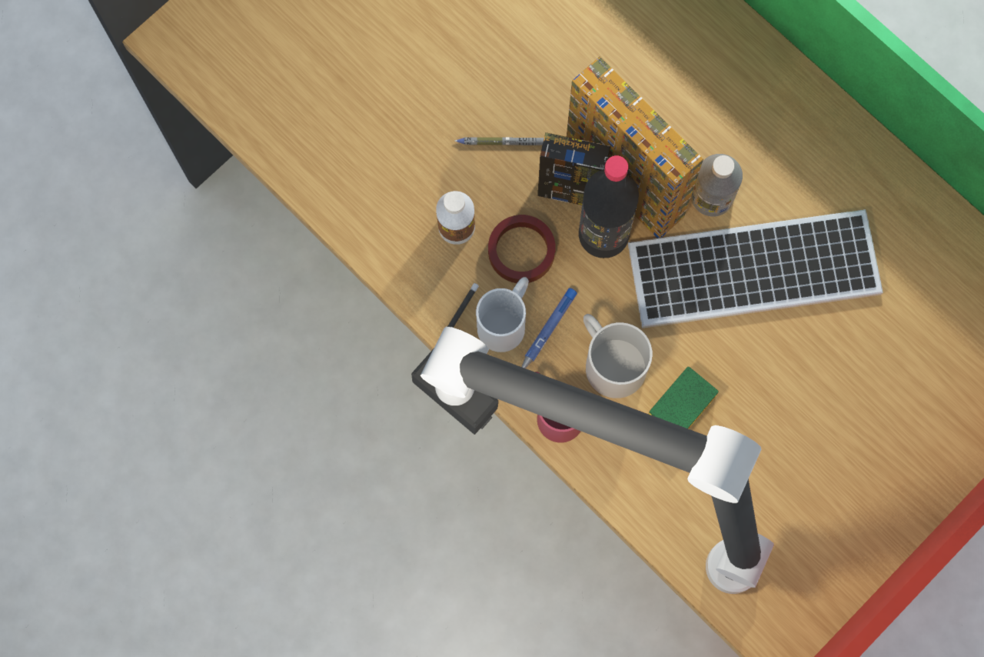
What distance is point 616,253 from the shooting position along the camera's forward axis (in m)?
2.52

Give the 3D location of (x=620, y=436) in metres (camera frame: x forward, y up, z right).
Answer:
(1.849, -0.117, 0.140)

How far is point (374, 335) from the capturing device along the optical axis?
3.21 m

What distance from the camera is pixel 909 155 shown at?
2564 millimetres

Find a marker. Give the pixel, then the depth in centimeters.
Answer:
(549, 327), 248.8 centimeters

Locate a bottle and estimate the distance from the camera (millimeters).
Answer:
(608, 209), 2331 millimeters

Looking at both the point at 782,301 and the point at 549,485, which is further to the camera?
the point at 549,485

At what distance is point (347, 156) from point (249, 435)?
78.7 cm

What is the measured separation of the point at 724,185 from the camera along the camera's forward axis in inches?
96.00

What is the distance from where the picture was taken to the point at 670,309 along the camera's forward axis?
2.49m

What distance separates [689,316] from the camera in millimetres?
2492

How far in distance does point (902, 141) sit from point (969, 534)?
2.197 feet

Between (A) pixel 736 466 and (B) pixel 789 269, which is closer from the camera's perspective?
(A) pixel 736 466

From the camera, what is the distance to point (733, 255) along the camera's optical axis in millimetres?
2510

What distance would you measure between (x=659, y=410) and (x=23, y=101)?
5.131 ft

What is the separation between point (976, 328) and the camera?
249.8cm

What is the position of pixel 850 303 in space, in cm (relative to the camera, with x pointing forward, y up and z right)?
(250.9, 3.7, 52.9)

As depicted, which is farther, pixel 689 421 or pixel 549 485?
pixel 549 485

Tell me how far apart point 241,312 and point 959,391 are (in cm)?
137.9
